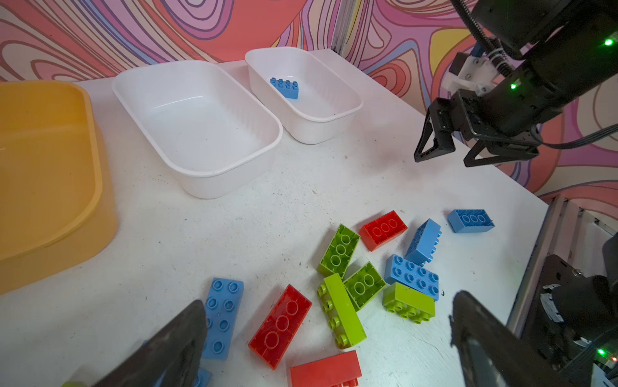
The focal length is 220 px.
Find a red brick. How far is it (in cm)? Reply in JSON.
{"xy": [281, 326], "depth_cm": 21.6}
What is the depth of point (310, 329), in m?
0.238
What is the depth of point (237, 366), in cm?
20.6
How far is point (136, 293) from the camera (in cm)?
22.3
